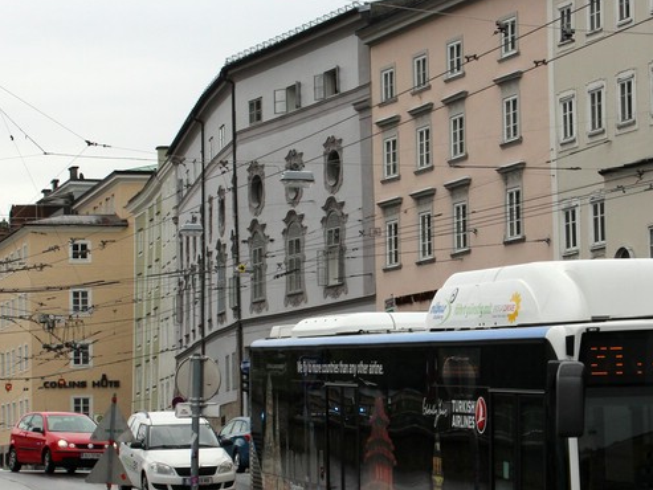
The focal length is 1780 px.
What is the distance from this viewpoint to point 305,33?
72840 mm

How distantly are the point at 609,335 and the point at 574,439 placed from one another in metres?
0.85

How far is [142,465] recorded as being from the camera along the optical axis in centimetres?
3662

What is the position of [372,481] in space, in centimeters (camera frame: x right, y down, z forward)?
(47, 241, 1809)

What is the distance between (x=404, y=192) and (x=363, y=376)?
4634 cm

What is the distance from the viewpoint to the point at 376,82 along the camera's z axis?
6744 cm

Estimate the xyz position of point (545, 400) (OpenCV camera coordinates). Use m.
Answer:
(1.67, 1.19, 13.48)

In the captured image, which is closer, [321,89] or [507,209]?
[507,209]

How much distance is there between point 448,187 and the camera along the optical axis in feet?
200

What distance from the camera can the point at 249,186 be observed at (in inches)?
3103

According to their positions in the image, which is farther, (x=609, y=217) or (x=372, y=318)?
(x=609, y=217)

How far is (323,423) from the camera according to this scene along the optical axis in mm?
19936

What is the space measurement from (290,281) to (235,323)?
6.92 meters

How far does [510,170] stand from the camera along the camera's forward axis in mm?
56939

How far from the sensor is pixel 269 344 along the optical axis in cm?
2250

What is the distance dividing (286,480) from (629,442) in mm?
9081

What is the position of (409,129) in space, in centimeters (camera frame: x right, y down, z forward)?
(302, -419, 6460)

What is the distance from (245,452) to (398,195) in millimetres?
19769

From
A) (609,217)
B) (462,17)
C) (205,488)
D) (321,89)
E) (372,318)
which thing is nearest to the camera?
(372,318)

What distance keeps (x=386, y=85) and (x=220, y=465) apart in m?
32.6

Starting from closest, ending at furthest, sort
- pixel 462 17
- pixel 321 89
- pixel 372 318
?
pixel 372 318 → pixel 462 17 → pixel 321 89

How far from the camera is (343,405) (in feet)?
63.0

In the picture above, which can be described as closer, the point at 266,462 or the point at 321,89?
the point at 266,462
